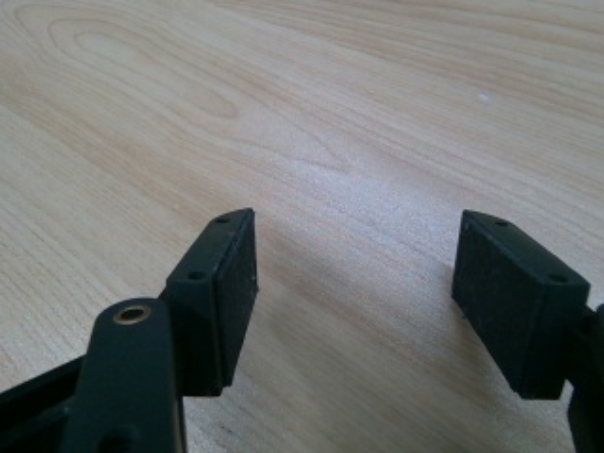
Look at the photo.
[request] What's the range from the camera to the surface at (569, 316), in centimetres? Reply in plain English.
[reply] Looking through the camera, the surface at (569, 316) is about 6.5 centimetres away.
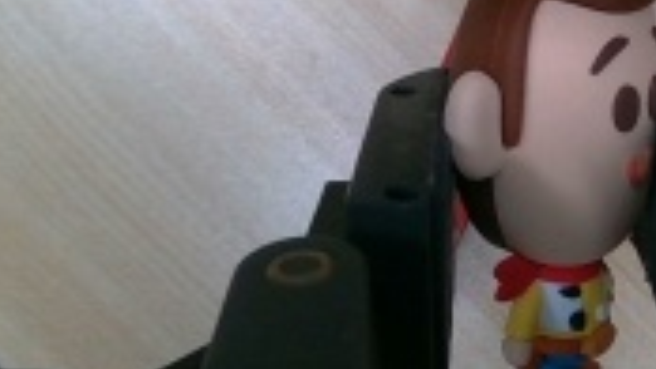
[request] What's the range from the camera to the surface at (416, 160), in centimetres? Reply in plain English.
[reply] Looking through the camera, the surface at (416, 160) is about 8.4 centimetres away.
